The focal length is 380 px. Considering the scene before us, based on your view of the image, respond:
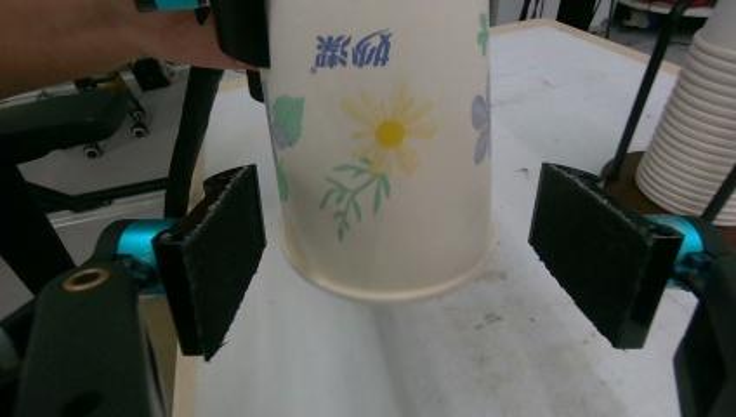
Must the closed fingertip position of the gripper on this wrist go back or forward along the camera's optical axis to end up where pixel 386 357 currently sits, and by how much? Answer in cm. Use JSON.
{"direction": "forward", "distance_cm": 8.6}

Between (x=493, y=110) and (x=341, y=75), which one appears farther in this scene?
(x=493, y=110)

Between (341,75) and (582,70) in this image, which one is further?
(582,70)

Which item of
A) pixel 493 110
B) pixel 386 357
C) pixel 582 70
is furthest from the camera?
pixel 582 70

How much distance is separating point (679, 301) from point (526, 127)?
197 mm

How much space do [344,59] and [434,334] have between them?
0.529 feet

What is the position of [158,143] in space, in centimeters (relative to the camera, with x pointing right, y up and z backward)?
(-99.7, 31.7, -179.9)

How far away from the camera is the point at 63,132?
0.34m

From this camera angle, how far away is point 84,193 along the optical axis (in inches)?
57.07

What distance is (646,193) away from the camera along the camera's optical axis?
0.25 meters

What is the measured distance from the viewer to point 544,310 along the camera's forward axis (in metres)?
0.21

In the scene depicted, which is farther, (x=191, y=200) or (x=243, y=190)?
(x=191, y=200)

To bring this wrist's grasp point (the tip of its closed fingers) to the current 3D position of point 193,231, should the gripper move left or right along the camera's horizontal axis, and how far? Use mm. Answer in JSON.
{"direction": "left", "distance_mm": 44}

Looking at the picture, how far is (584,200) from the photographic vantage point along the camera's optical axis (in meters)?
0.09

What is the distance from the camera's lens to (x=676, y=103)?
8.80 inches

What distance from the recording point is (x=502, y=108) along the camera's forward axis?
38.6 cm

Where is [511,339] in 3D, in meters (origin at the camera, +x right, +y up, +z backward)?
(0.077, -0.069, -0.199)

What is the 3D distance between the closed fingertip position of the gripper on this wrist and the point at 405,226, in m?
0.01

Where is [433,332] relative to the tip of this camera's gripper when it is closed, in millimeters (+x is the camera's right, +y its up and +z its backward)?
(27, -59, -93)

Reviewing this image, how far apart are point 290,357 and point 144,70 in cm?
263.5

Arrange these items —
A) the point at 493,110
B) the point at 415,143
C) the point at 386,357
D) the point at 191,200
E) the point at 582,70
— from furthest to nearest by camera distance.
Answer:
1. the point at 582,70
2. the point at 493,110
3. the point at 191,200
4. the point at 386,357
5. the point at 415,143

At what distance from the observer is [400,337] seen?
20.5 cm

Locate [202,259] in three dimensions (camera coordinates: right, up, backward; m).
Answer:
(-0.034, -0.010, -0.078)

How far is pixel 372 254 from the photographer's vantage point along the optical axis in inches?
4.10

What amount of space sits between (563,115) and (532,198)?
138 millimetres

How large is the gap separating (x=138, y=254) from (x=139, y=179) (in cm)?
174.0

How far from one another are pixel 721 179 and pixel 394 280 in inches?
8.80
